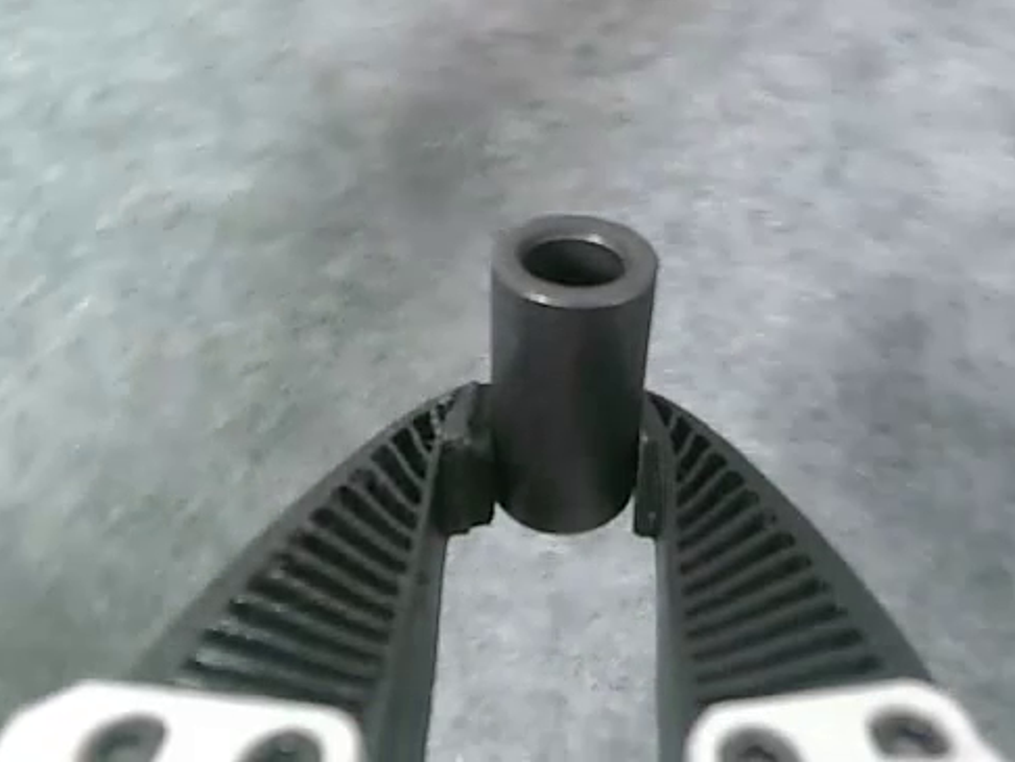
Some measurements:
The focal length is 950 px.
Length of the black sleeve (longest side) (centimetres)? -> 4.2 cm
Please check if the black sleeve's width goes beyond 3 cm. -> No
camera to the black sleeve distance pls
Use centimetres. -> 11.1 cm
